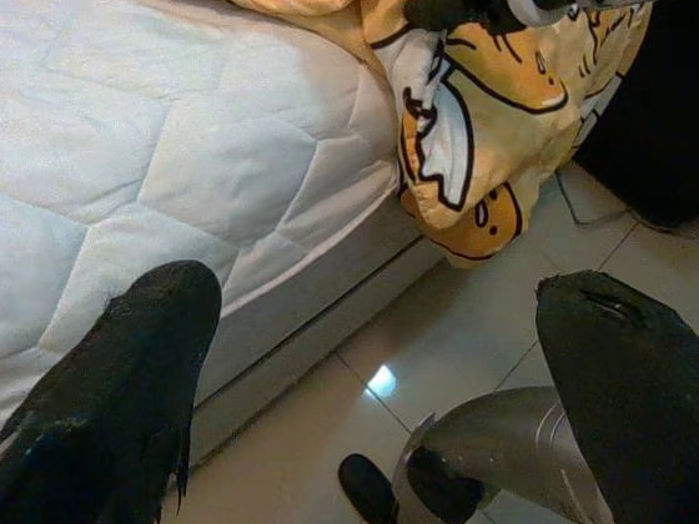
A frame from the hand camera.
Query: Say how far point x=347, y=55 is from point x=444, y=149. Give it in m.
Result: 0.12
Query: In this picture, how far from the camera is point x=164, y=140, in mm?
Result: 346
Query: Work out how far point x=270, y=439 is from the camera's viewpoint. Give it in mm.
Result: 817
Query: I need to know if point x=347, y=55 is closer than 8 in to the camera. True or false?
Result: false
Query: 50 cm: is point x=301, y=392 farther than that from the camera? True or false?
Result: true
